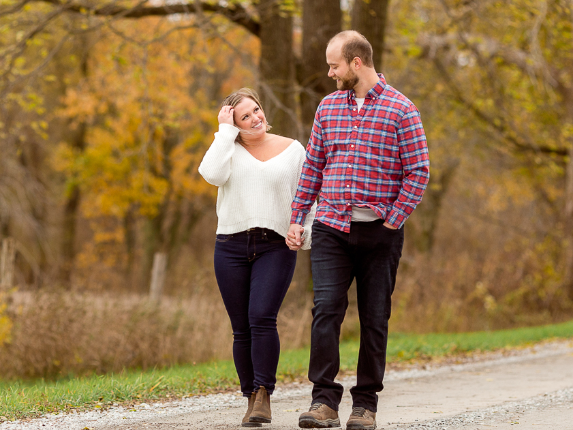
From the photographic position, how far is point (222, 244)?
31.4 feet

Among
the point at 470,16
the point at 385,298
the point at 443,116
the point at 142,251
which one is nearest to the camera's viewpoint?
the point at 385,298

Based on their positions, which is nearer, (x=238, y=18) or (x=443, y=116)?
(x=238, y=18)

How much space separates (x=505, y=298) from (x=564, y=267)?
2.41 meters

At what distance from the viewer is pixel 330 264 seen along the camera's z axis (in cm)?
909

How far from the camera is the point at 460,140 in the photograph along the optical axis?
4059cm

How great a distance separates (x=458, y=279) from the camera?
2892cm

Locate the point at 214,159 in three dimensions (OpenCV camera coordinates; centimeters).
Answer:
(-43, -33, 942)

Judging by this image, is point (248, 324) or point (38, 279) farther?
point (38, 279)

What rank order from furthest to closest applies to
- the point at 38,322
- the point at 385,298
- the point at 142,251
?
1. the point at 142,251
2. the point at 38,322
3. the point at 385,298

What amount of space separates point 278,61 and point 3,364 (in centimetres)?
641

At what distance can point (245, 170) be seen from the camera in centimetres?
954

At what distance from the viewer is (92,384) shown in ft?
38.5

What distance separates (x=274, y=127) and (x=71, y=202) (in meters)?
31.5

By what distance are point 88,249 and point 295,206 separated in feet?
164

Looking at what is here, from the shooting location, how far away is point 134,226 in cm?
5900

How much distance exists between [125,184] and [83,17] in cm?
2756

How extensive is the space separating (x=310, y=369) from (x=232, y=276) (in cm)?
74

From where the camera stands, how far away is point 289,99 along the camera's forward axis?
22179mm

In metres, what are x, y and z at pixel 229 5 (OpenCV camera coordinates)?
(-0.82, -3.02, 22.82)

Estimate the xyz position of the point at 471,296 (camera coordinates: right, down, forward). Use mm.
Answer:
(3308, 1453, 28552)

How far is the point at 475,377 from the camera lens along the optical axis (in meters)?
14.8

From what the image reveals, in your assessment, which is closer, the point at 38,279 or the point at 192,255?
the point at 38,279
